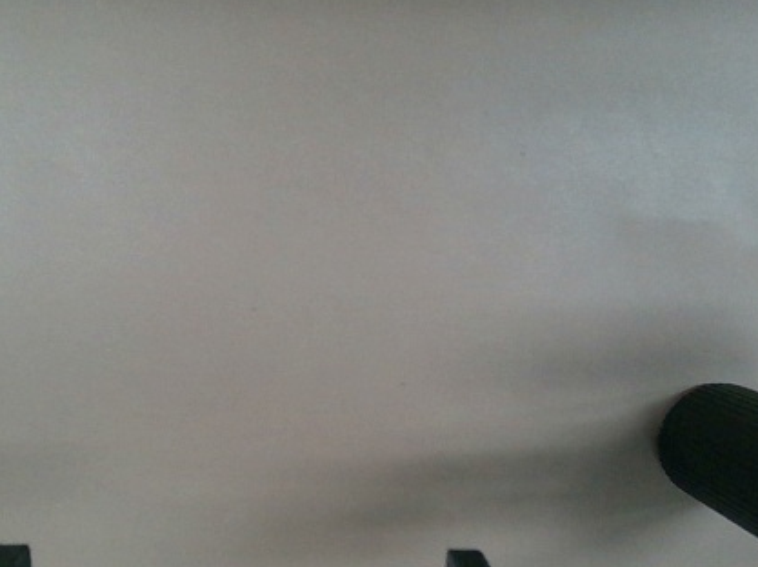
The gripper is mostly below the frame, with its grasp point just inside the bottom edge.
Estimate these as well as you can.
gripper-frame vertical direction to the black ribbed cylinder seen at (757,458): Down
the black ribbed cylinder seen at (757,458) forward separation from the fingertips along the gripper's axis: 27.3 centimetres
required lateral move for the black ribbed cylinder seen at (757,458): Right
